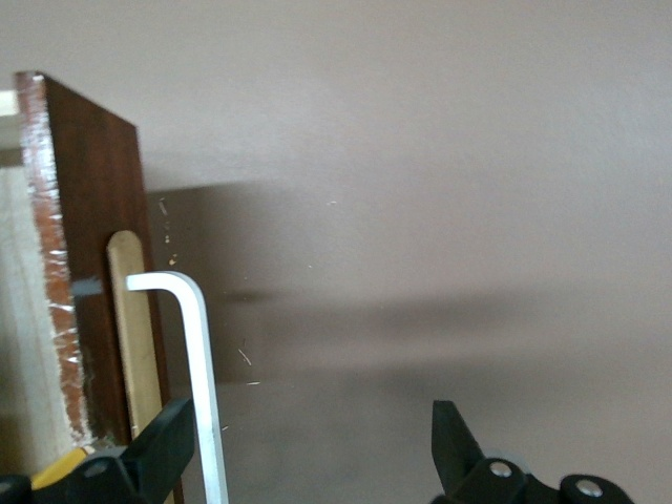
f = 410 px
the white U-shaped handle left or right of hand: left
measured depth of the white U-shaped handle: 17.1 centimetres
